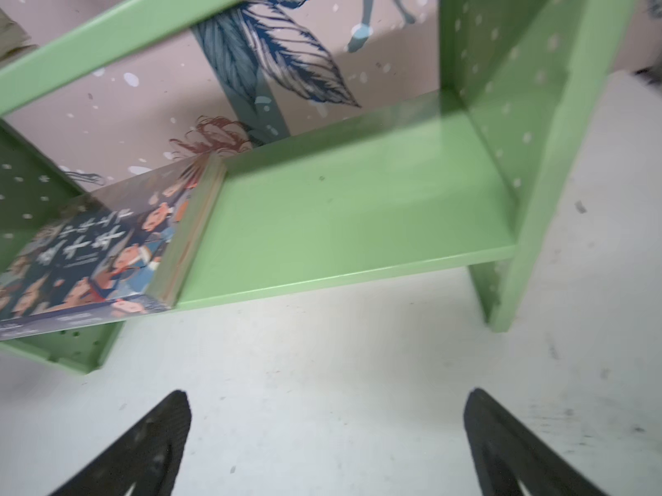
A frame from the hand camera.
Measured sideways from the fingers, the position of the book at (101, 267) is 18.9 cm to the left.
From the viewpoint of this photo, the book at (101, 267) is 23.7 cm away.
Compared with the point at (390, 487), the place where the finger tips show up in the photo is higher.
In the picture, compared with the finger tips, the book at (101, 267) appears higher.
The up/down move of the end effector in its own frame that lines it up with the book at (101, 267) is 3.6 cm down.
